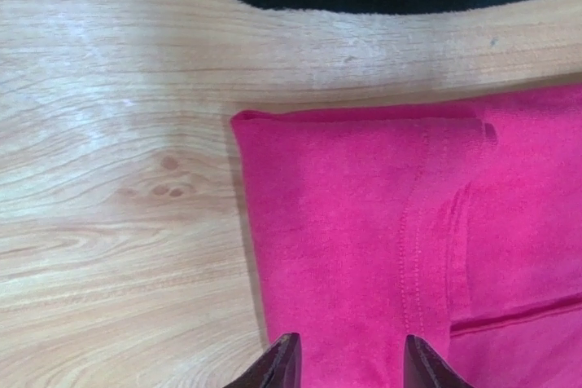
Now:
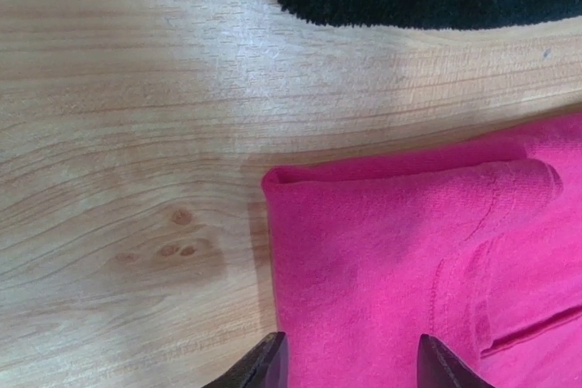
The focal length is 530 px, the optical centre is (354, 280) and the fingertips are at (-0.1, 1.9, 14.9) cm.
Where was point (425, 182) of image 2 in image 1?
[361, 126]
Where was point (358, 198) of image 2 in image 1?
[300, 134]
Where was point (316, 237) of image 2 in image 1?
[268, 166]
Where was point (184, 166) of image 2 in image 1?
[169, 121]
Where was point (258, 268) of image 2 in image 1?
[238, 214]
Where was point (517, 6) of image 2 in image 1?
out of view
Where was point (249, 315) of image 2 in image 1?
[232, 258]
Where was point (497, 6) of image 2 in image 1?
out of view
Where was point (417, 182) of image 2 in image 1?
[355, 126]
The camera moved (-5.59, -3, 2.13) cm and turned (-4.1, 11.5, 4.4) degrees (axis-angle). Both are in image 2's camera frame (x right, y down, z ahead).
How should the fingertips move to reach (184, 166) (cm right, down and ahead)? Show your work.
Same point in image 1: (169, 121)
Lens distortion: small
With the camera's turn undone = (169, 121) rotated by (4.1, -11.5, -4.4) degrees = (17, 81)
Parallax in x = 17 - 184 = -167 px
Pixels from centre = 17 - 354 = -337 px
Depth = (focal length × move right - pixels from centre × move ahead) / parallax = (530 × (-5.59) - (-337) × 2.13) / (-167) = (-2962.7 - (-717.81)) / (-167) = -2244.89 / (-167) = 13.4 cm
Right of the camera = (x - centre x) × depth / focal length = (184 - 354) × 13.4 / 530 = -4.3 cm
Down from the camera = (y - centre y) × depth / focal length = (166 - 280) × 13.4 / 530 = -2.9 cm
From the fingertips = (right, down, depth) - fingertips = (-4.3, -2.9, 13.4) - (-0.1, 1.9, 14.9) = (-4.2, -4.8, -1.5) cm
Would closing now pinch that exact spot? no
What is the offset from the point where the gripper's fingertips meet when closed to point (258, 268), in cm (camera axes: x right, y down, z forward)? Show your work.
Same point in image 1: (238, 214)
Lens distortion: small
With the camera's turn undone = (238, 214) rotated by (4.1, -11.5, -4.4) degrees = (111, 183)
Parallax in x = 111 - 258 = -147 px
Pixels from centre = 111 - 354 = -243 px
Depth = (focal length × move right - pixels from centre × move ahead) / parallax = (530 × (-5.59) - (-243) × 2.13) / (-147) = (-2962.7 - (-517.59)) / (-147) = -2445.11 / (-147) = 16.6 cm
Right of the camera = (x - centre x) × depth / focal length = (258 - 354) × 16.6 / 530 = -3.0 cm
Down from the camera = (y - centre y) × depth / focal length = (268 - 280) × 16.6 / 530 = -0.4 cm
From the fingertips = (right, down, depth) - fingertips = (-3.0, -0.4, 16.6) - (-0.1, 1.9, 14.9) = (-2.9, -2.3, 1.7) cm
Would closing now pinch that exact spot? no
